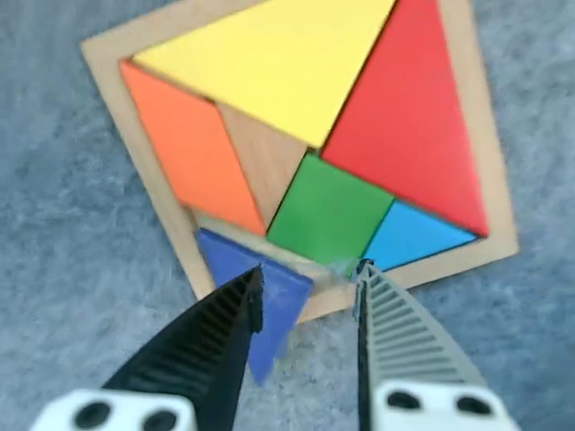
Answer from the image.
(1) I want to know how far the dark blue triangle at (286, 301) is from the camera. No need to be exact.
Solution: Approx. 153mm.
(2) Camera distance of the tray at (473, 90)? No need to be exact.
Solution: Approx. 134mm.
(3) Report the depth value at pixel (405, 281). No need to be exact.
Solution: Approx. 155mm.
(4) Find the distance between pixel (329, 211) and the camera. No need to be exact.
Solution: Approx. 145mm.
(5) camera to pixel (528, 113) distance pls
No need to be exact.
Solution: Approx. 144mm.
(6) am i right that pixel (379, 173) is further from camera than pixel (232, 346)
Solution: Yes.
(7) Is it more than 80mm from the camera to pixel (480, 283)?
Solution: Yes.
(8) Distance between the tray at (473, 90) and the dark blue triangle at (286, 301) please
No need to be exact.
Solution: Approx. 98mm.
